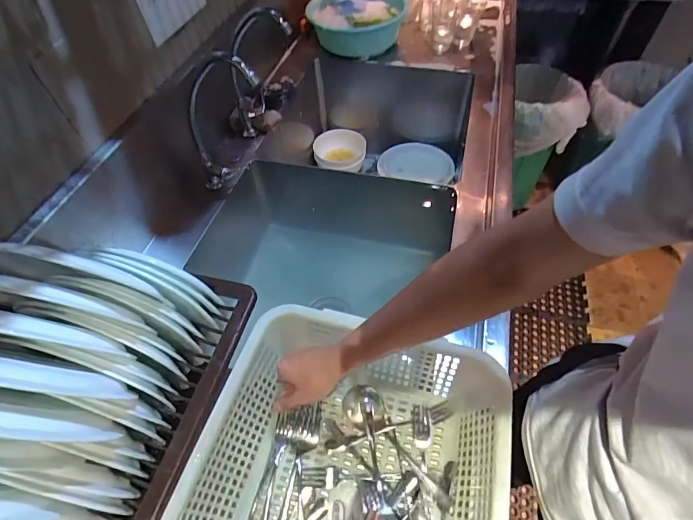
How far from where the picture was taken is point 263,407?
55.7 centimetres

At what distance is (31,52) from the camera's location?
543mm

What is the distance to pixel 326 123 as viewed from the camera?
4.471 ft

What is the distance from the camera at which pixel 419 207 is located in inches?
36.54

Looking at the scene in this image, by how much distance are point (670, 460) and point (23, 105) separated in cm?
83.6

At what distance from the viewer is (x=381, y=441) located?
1.814 feet

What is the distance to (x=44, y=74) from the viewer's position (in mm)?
566

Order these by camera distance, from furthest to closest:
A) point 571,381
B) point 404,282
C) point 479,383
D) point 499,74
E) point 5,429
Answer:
point 499,74 → point 404,282 → point 479,383 → point 571,381 → point 5,429

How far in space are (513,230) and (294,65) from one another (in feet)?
3.442

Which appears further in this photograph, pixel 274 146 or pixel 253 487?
pixel 274 146

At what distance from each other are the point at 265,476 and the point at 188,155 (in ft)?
2.395

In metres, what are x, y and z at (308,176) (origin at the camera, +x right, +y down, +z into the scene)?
(-0.091, -0.204, 0.935)

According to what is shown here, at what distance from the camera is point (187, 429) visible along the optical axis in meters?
0.472

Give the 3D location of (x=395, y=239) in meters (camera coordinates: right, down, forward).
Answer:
(0.125, -0.053, 0.970)

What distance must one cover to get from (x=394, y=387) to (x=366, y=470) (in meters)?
0.120

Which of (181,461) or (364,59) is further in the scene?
(364,59)

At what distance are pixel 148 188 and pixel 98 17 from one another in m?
0.337

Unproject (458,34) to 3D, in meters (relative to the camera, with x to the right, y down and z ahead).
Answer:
(0.355, -0.714, 1.210)

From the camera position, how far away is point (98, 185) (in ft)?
2.479

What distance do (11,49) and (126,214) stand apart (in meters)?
0.345

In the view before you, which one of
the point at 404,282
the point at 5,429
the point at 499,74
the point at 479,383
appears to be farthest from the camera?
the point at 499,74

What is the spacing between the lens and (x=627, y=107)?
5.080 ft

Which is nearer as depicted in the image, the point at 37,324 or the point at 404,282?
the point at 37,324
